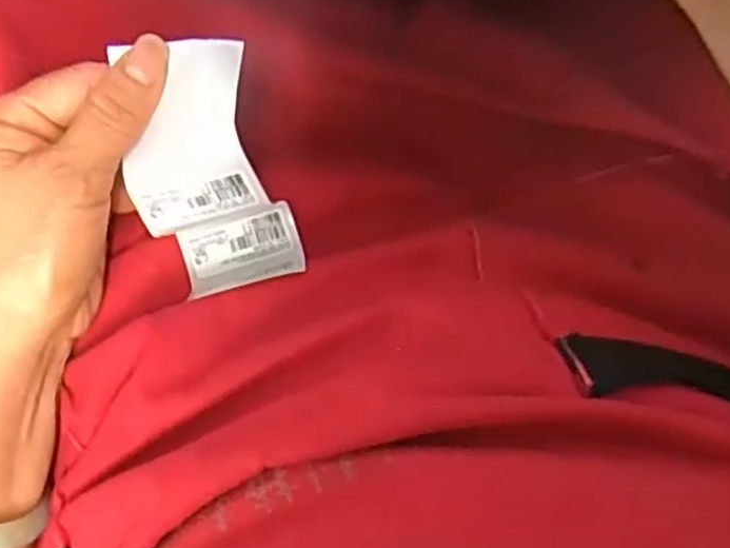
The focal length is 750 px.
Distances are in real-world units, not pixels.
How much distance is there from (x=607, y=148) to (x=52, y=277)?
0.848 feet

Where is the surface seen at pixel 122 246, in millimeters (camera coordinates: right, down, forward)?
(-108, -12, 325)

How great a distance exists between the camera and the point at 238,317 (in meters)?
0.29

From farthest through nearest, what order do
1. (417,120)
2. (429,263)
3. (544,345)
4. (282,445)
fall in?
(417,120)
(429,263)
(544,345)
(282,445)

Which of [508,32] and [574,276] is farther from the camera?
[508,32]

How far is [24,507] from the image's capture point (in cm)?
27.6

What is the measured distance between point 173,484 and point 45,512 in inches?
2.94

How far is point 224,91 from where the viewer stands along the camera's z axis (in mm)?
271

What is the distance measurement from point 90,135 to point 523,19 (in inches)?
9.68

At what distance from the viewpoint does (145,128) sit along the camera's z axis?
279 millimetres

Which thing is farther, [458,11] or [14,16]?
[458,11]

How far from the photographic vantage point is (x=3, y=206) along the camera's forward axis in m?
0.25

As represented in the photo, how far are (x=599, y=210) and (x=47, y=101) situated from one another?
0.766 feet

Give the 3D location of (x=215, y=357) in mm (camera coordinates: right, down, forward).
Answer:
(-57, 32, 280)

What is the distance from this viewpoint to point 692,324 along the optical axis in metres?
0.31

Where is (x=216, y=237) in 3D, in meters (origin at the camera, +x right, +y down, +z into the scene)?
(-0.066, -0.016, 0.326)

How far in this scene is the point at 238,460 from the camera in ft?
0.78

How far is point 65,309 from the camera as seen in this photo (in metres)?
0.27

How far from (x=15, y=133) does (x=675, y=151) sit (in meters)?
0.28

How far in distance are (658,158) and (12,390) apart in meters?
0.29

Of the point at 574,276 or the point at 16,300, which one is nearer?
the point at 16,300

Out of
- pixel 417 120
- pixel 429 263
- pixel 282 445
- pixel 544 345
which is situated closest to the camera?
pixel 282 445

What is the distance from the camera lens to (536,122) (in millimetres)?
389
